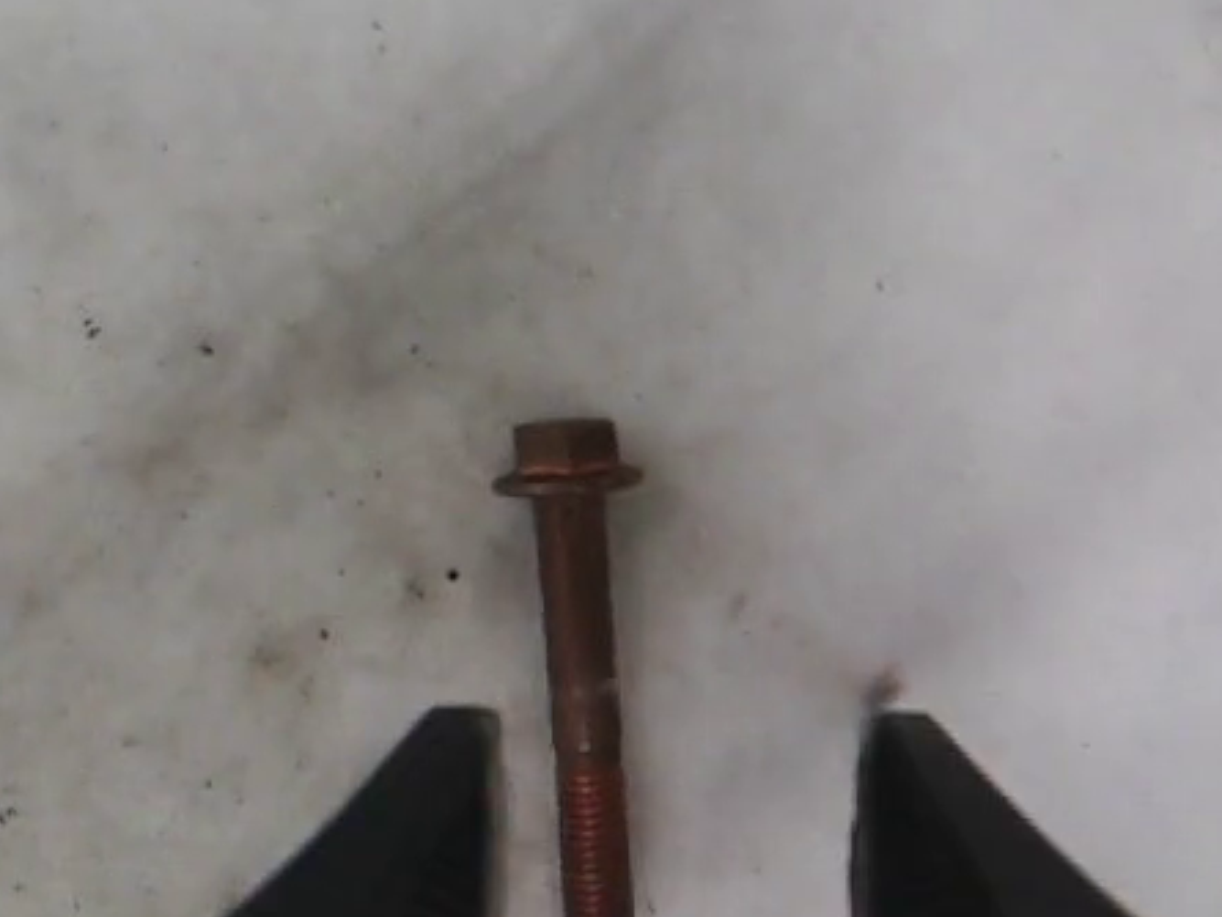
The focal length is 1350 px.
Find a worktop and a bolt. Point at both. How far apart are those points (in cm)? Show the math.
Worktop: pixel (1146, 207), depth ≈ 20.3 cm
Bolt: pixel (569, 685), depth ≈ 17.3 cm
Offset across the image ≈ 10.7 cm
Depth offset = 20.3 − 17.3 = 3.0 cm
Distance = √(offset across the image² + depth offset²) = √(10.7² + 3.0²) = 11.1 cm
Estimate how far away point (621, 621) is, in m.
0.184
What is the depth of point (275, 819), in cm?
17.3
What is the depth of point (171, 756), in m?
0.170
